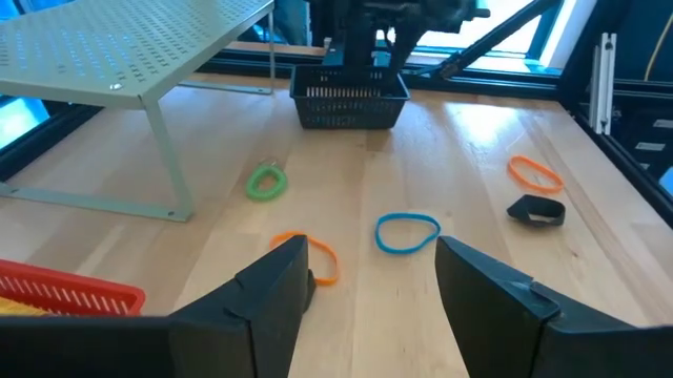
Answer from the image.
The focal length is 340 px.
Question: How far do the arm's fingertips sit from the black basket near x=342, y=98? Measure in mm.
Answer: Something like 349 mm.

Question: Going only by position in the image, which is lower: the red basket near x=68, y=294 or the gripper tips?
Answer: The red basket near x=68, y=294 is lower in the image.

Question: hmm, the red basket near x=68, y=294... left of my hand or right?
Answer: From what I can see, left.

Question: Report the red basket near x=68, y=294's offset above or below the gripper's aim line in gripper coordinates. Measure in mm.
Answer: Move the gripper 80 mm down.

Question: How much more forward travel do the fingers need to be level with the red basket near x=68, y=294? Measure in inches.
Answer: About 3.3 in, forward only.

